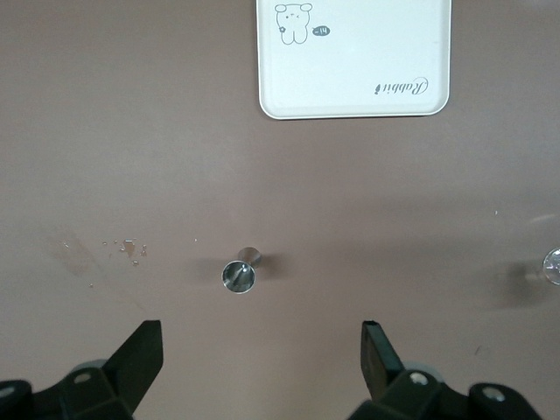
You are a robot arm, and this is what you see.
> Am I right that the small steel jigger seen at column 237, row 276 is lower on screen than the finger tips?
no
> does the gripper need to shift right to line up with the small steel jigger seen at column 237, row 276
no
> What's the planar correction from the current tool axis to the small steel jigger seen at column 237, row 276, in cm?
left by 5.4 centimeters, then down by 5.4 centimeters
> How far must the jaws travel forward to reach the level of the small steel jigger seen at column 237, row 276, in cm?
31.3 centimeters
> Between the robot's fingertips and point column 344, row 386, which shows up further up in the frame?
the robot's fingertips
